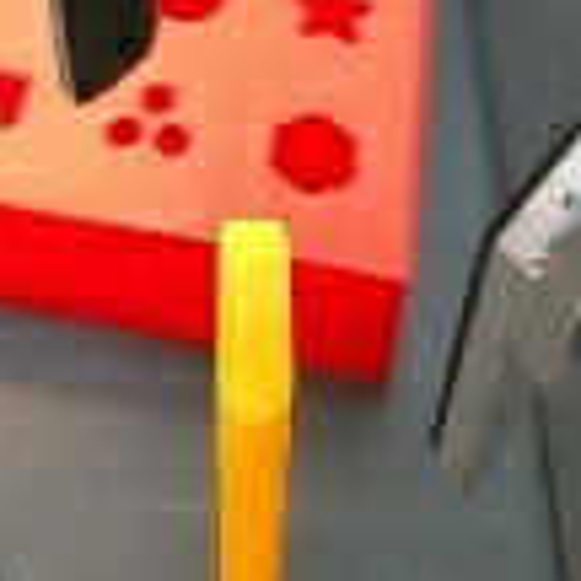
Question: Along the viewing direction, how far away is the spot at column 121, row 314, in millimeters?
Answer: 350

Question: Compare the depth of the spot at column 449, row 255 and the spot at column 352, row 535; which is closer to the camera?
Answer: spot at column 352, row 535

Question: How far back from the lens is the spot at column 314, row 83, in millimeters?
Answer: 363

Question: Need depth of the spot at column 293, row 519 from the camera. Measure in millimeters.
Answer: 318

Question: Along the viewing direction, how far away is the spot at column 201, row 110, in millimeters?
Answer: 350

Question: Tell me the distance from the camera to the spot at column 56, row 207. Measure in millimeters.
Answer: 319

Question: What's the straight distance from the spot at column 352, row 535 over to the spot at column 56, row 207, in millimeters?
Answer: 147

